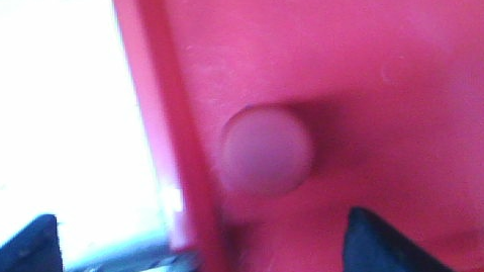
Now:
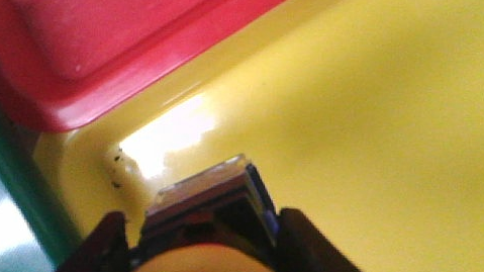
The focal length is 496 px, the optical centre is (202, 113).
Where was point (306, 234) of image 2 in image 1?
on the gripper
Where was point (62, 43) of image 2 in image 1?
out of view
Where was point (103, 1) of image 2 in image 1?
[304, 254]
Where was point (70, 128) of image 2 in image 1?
out of view
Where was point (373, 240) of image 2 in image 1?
out of view
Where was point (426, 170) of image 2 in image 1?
out of view
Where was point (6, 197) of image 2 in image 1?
out of view
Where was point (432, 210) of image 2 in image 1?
out of view
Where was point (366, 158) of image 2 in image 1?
out of view
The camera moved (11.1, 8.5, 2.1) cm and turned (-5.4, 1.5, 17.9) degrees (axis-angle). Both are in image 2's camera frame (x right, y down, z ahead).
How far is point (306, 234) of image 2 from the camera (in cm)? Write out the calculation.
In image 1: it moves with the camera, so can't triangulate
Depth: about 10.0 cm
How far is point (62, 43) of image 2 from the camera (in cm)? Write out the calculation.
In image 1: out of view, so can't triangulate
Depth: about 24.6 cm
